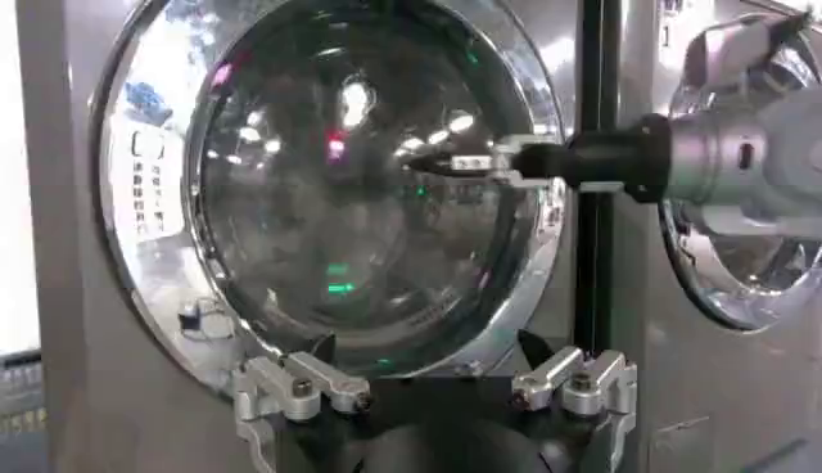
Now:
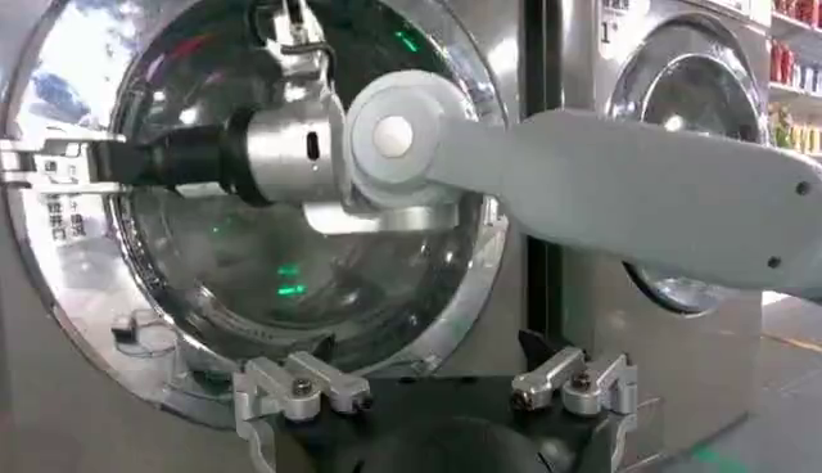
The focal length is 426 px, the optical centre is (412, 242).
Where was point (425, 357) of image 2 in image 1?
[470, 363]
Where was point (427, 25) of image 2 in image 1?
[484, 26]
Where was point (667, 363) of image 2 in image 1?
[716, 380]
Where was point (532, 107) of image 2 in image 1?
[587, 107]
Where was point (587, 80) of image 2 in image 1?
[645, 82]
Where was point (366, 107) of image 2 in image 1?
moved
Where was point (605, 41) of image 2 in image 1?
[666, 46]
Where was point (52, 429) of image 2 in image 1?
[118, 410]
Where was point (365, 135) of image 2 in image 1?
moved
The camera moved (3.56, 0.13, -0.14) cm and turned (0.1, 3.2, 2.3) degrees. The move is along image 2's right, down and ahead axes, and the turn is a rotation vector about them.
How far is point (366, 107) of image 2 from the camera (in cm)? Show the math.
Match in image 1: it moved, so can't triangulate
Depth ≈ 24.9 cm
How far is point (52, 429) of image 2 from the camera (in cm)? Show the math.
Match in image 1: (118, 410)
Lens distortion: small
Without the rotation = (118, 410) rotated by (-0.1, -3.2, -2.3) degrees = (89, 430)
Disparity in x = 89 − 52 = 37 px
Pixels from centre = 89 − 412 = -323 px
Depth = (focal length × move right − pixels from centre × move ahead) ÷ disparity = (426 × 3.56 − (-323) × (-0.14)) ÷ 37 = (1516.56 − 45.22) ÷ 37 = 1471.34 ÷ 37 = 39.8 cm
